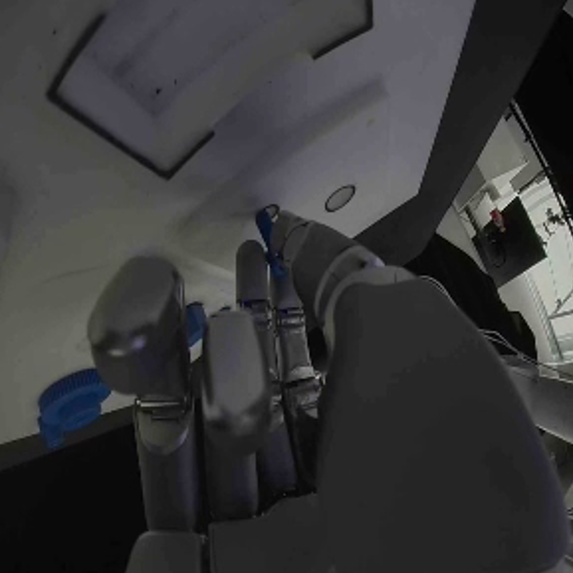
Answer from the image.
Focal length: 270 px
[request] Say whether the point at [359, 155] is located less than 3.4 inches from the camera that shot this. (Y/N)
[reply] N
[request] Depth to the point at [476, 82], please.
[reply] Approx. 12.0 centimetres
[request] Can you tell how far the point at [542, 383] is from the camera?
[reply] Approx. 34.1 centimetres
